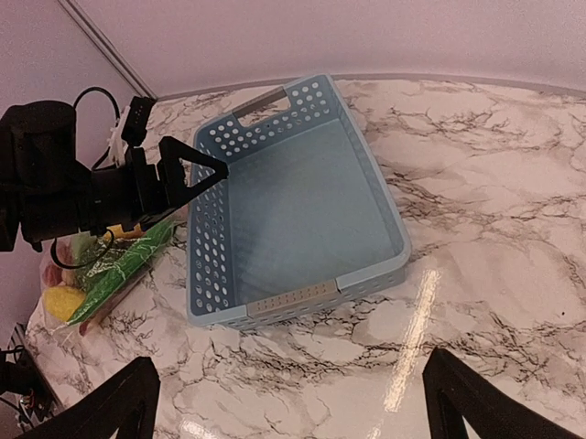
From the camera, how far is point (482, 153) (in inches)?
12.99

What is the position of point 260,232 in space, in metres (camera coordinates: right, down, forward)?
(-0.032, 0.020, 0.395)

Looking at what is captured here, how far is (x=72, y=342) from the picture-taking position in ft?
1.474

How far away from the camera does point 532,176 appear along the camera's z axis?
0.288 metres

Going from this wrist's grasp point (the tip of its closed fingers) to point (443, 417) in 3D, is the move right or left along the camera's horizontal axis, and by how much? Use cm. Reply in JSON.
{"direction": "right", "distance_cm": 4.8}

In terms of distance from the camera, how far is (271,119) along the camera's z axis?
0.437m

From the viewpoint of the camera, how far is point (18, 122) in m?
0.172

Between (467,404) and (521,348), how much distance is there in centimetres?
23.3

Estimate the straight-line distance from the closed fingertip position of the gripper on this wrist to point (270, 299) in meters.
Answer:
0.169

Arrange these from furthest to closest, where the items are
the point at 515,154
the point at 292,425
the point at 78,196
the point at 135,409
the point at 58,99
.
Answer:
1. the point at 58,99
2. the point at 515,154
3. the point at 292,425
4. the point at 78,196
5. the point at 135,409

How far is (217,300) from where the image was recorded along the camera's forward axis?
0.328 m

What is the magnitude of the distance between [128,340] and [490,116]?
60.0cm

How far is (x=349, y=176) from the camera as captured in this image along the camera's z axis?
387 millimetres

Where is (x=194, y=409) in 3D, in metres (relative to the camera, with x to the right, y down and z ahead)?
(-0.107, 0.224, 0.310)

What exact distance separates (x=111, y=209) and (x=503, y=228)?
0.391m

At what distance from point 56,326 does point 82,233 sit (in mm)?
209

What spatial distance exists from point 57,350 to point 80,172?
448 millimetres

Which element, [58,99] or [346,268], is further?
[58,99]

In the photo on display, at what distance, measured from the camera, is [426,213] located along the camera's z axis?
0.324 meters

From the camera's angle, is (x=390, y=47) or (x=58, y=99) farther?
(x=58, y=99)

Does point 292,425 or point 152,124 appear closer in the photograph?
point 292,425

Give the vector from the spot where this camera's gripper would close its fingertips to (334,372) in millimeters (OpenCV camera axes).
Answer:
(45, 100, 186)

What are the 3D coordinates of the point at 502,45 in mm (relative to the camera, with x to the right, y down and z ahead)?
(318, -253, 340)

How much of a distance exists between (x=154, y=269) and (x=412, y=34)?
0.538 meters

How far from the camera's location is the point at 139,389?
80 millimetres

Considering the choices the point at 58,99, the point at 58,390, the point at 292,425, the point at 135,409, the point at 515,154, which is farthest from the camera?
the point at 58,99

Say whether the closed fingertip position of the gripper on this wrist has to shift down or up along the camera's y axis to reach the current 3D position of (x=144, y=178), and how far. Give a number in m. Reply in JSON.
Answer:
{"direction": "up", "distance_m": 0.086}
